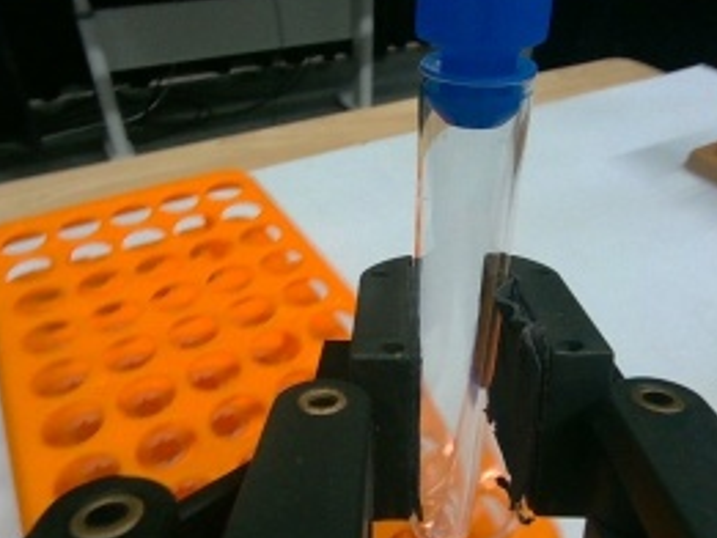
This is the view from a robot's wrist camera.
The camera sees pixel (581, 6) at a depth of 54.2 in.
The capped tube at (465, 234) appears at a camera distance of 2.8 in.
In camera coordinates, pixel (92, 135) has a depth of 71.7 in.
